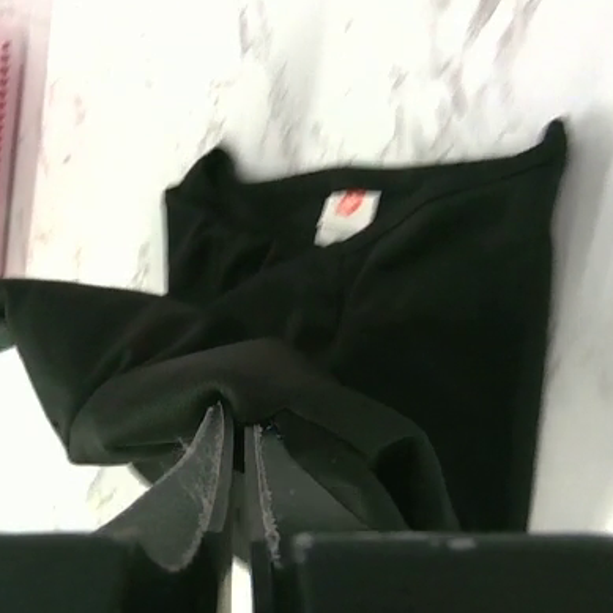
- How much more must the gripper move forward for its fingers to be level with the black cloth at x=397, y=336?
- about 0.081 meters
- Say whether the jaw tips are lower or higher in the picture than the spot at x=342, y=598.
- higher
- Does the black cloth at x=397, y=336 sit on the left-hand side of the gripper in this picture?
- no
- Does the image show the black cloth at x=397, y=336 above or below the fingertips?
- above
